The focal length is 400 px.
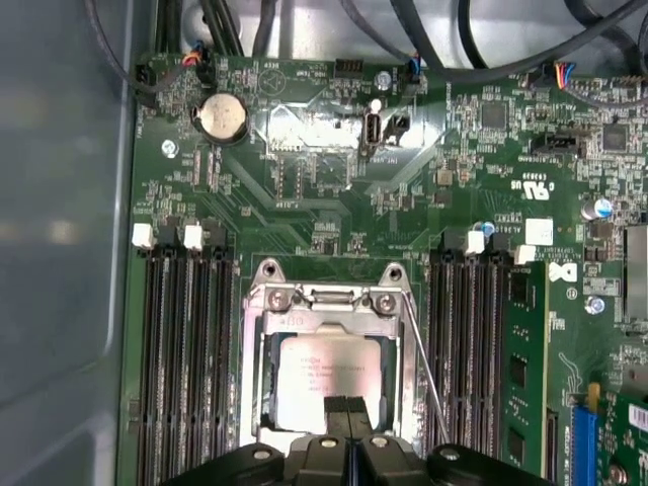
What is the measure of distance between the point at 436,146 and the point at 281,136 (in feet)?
0.231

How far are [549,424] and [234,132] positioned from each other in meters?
0.184

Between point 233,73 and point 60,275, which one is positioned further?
point 233,73

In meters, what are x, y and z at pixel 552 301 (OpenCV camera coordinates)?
(0.105, 0.025, 0.182)

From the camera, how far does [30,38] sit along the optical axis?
0.117 metres

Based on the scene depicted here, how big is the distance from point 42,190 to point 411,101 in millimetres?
150

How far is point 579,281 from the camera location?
183mm

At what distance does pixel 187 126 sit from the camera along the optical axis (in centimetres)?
17.9

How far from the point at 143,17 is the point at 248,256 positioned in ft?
0.399

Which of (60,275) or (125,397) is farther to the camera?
(125,397)

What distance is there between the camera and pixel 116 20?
16.4cm

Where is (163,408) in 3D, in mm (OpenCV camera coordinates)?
(-68, 69, 172)

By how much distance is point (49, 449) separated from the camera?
13.2 centimetres

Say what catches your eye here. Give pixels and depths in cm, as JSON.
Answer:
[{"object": "socket", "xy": [329, 298], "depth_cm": 17.2}, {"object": "cpu", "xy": [322, 376], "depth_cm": 16.9}]

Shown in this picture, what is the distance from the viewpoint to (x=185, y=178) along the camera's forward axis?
17.8cm

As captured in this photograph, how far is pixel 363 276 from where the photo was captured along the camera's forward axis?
7.05 inches

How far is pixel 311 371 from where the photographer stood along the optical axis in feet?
0.553
